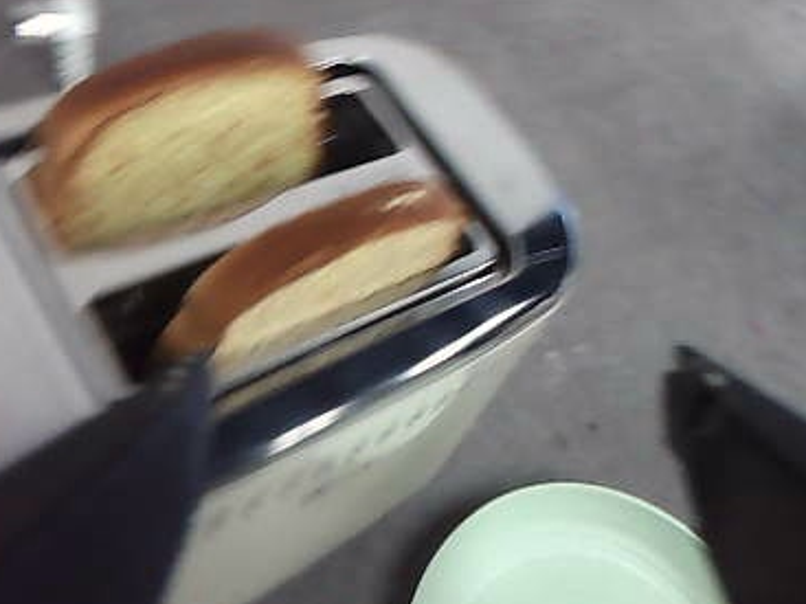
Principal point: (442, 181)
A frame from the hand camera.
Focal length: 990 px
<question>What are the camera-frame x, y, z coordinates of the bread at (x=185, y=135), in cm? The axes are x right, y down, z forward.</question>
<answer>(-8.6, -1.6, 33.3)</answer>
